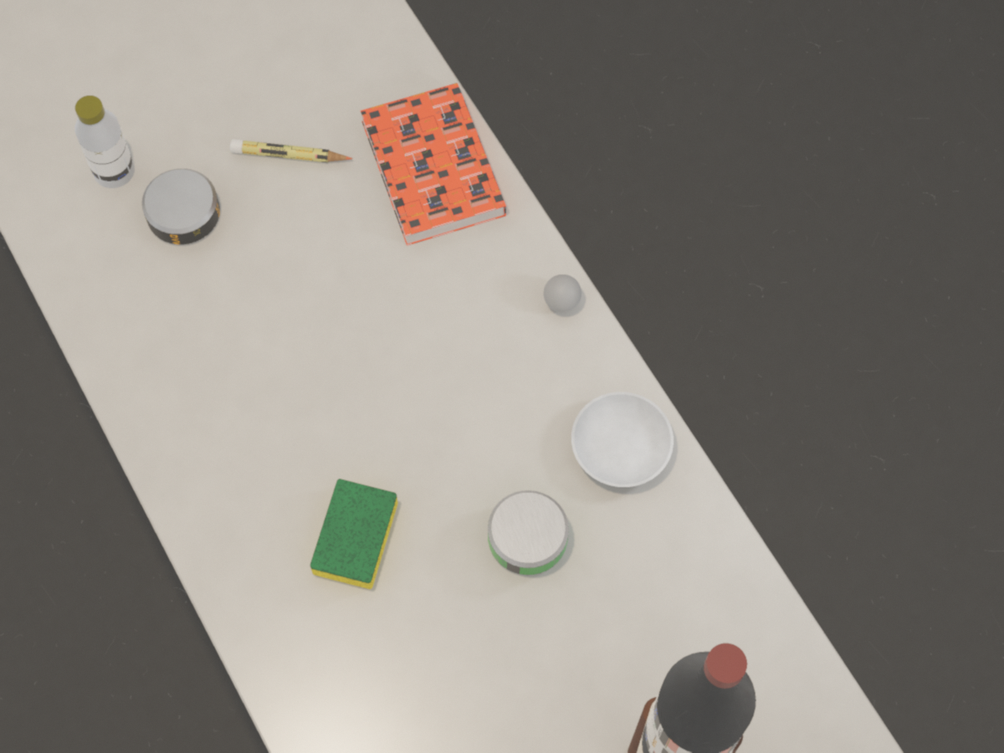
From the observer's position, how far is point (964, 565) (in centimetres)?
247.6

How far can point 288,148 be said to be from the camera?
197.0 cm

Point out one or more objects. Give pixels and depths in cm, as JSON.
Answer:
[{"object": "bowl", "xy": [622, 439], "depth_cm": 184.0}, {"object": "book", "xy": [432, 164], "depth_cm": 195.3}]

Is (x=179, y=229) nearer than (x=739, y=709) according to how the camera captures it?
No

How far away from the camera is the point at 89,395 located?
6.106 feet

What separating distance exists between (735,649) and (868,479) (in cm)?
133.4

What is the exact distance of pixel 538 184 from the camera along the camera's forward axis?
2726 mm

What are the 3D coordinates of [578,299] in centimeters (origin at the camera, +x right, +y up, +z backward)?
(8.5, 8.5, -188.2)

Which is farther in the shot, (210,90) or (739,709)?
(210,90)

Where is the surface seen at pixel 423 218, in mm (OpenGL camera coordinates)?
(-89, 179, -1924)

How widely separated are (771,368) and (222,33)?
101.5 cm

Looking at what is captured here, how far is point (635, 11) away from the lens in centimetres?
286.1

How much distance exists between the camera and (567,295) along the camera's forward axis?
6.137ft

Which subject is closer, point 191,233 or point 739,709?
point 739,709

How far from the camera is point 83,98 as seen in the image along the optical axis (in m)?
1.855

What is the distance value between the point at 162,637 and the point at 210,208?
2.544 feet

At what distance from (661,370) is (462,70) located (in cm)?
62.5

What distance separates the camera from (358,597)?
1.772 m
